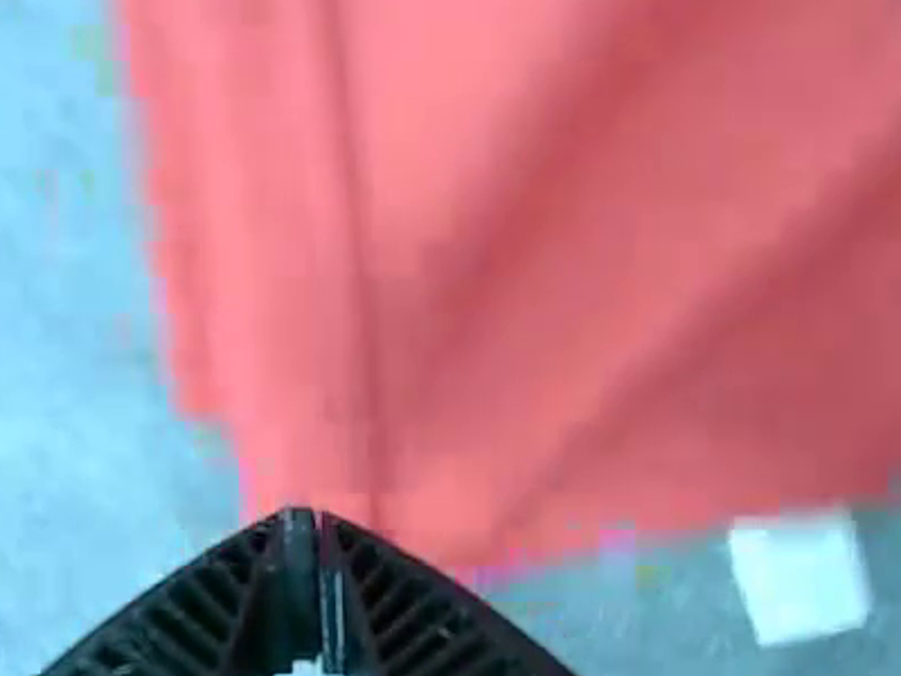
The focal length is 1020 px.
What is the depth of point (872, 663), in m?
0.168
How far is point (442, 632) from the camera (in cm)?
10.3
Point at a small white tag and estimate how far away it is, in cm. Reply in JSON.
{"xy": [784, 609], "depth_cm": 16.5}
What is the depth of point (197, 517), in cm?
16.2
